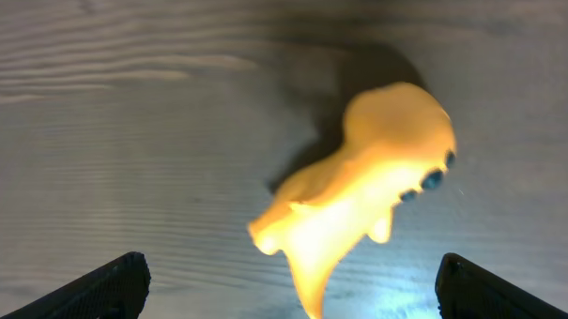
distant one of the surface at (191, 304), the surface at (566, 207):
surface at (191, 304)
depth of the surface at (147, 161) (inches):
10.4
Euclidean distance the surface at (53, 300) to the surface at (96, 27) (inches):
10.7
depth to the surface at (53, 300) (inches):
2.5
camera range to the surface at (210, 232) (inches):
10.1
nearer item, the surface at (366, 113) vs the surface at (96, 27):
surface at (366, 113)
